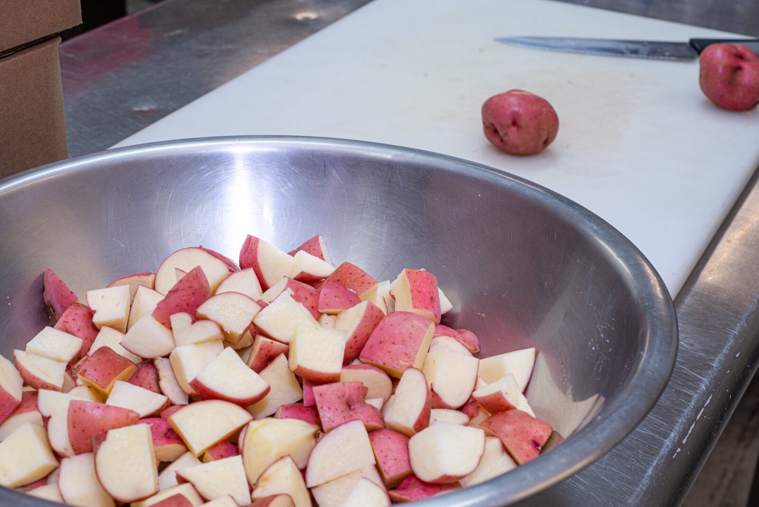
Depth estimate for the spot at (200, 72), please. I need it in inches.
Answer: Depth: 45.4 in.
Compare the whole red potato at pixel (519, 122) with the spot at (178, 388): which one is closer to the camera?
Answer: Closer: the spot at (178, 388)
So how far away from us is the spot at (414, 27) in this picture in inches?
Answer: Estimated at 49.4 in.
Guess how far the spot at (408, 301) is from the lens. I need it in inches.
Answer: Somewhere near 28.0 in.
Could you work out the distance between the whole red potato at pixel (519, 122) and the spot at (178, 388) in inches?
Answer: Around 15.9 in.
